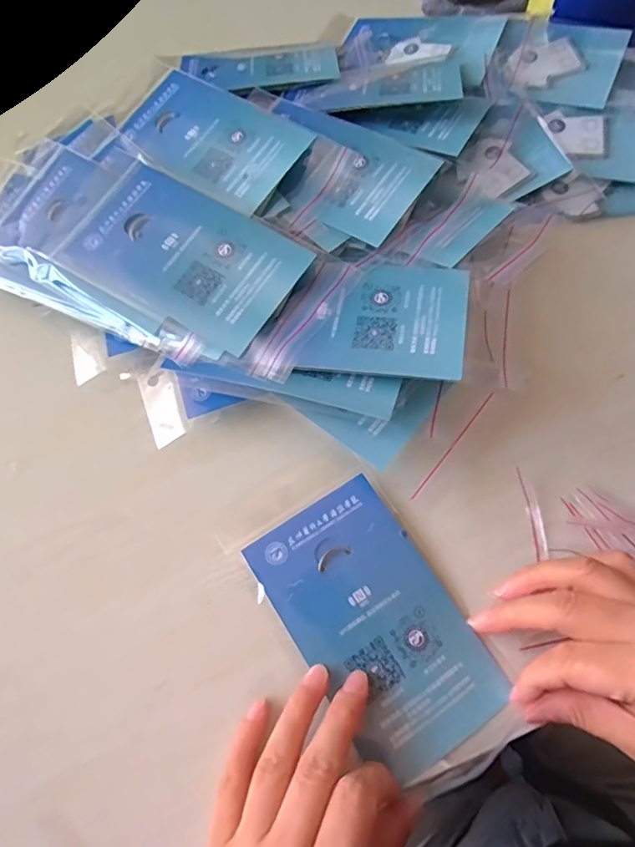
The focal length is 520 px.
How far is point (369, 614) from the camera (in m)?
0.263
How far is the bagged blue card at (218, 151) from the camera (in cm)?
35.8
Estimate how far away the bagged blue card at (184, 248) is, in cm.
31.6
